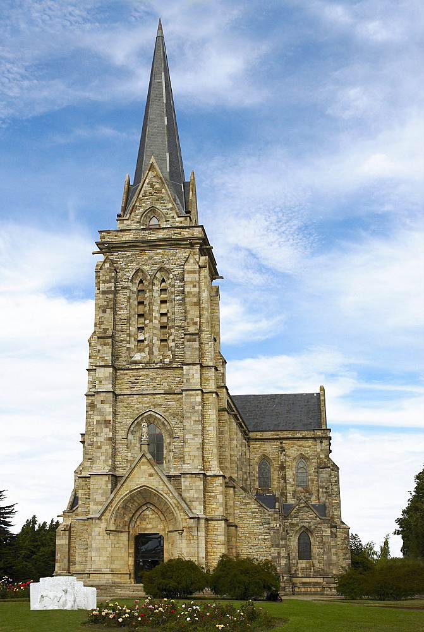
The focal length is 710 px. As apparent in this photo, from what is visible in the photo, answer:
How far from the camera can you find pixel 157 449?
1423 inches

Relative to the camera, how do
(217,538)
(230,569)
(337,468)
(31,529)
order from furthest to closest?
1. (31,529)
2. (337,468)
3. (217,538)
4. (230,569)

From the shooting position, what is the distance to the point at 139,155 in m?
43.8

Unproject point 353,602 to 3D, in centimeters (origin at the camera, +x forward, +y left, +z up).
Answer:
(2759, -547, -1108)

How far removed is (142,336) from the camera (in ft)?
126

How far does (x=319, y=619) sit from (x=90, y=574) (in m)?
16.5

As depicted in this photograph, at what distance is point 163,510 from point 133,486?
6.03ft

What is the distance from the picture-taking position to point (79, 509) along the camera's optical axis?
35656mm

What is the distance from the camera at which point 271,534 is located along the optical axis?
37500 mm

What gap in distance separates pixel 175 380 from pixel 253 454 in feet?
63.4

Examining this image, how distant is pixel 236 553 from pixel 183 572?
8938 millimetres

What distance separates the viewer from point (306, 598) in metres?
35.1

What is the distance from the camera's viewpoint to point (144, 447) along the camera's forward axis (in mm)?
34562

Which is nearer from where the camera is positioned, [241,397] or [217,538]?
[217,538]

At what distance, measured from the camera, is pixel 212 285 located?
144 ft

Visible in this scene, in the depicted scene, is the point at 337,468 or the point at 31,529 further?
the point at 31,529

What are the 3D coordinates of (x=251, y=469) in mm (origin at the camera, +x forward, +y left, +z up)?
(53969, -2964, -11640)

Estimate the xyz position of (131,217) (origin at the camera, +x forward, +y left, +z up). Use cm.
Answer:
(4041, 458, 560)

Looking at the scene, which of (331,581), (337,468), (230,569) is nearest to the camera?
(230,569)

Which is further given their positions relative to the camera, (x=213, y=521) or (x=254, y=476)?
(x=254, y=476)

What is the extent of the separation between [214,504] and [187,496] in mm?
1464

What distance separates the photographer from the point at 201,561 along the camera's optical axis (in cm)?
3319

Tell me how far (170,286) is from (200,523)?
494 inches
